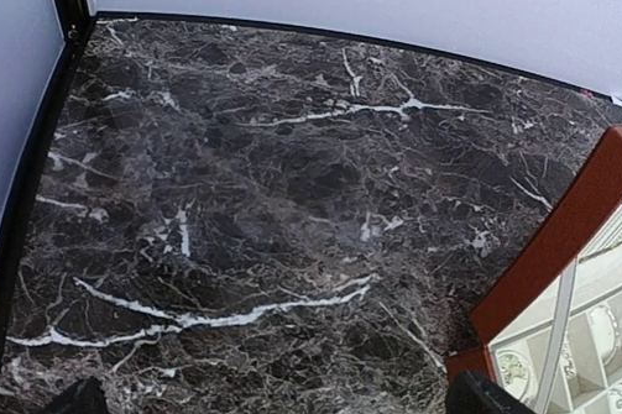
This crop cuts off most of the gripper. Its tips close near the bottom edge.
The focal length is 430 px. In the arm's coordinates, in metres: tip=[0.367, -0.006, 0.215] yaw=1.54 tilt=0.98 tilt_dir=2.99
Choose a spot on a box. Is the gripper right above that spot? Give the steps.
Box: at (537, 333)
Where the gripper would land: (228, 410)
Gap right in the picture ≈ 0.218 m
Gap up in the picture ≈ 0.035 m
Picture right, in the arm's axes = (cos(yaw), sin(yaw)) = (cos(1.54), sin(1.54)) = (0.031, 1.000)
Picture up, in the arm's axes = (-sin(yaw), cos(yaw)) = (-1.000, 0.031)
Move = gap right × picture right + gap up × picture up = 0.218 × (0.031, 1.000) + 0.035 × (-1.000, 0.031) = (-0.028, 0.219) m
New position = tip + move = (0.367, -0.006) + (-0.028, 0.219) = (0.339, 0.213) m
Distance to move = √((-0.028)² + 0.219²) = 0.221 m
Lined up (within 0.02 m)? 0.221 ≥ 0.02, so no
